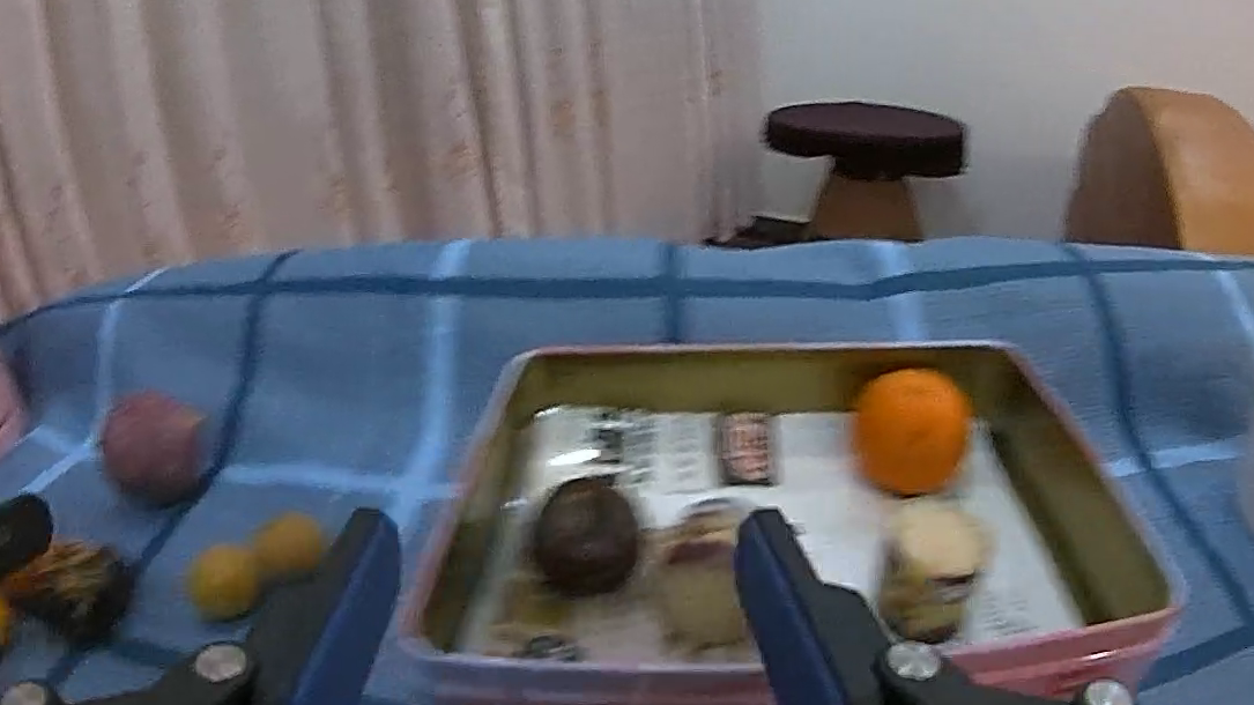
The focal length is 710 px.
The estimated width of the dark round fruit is 37 mm.
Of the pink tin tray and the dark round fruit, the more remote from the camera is the dark round fruit.
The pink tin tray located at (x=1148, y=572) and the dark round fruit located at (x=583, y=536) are 170 mm apart.
